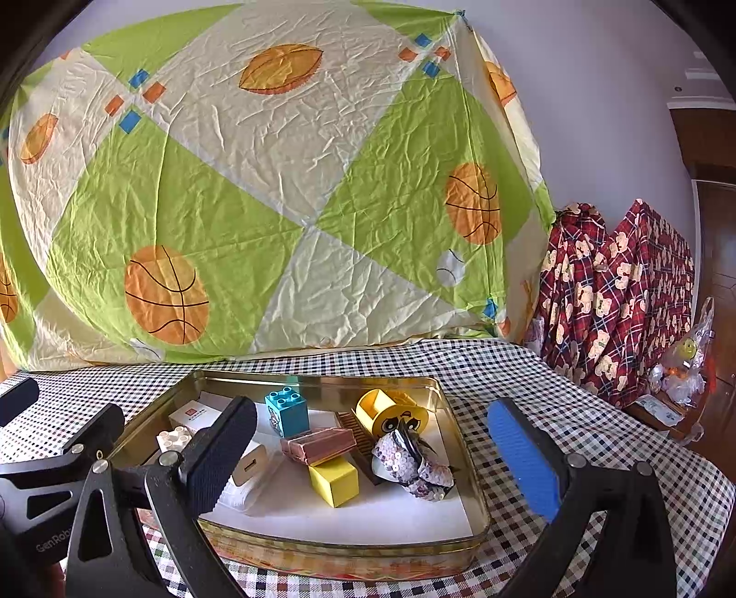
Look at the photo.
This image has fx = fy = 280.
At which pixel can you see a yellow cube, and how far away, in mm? (335, 479), 172 millimeters
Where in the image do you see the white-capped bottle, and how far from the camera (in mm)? I can't answer that: there isn't a white-capped bottle in the photo.
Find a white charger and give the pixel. (250, 462)
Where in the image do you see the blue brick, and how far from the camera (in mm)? (287, 411), 249 millimeters
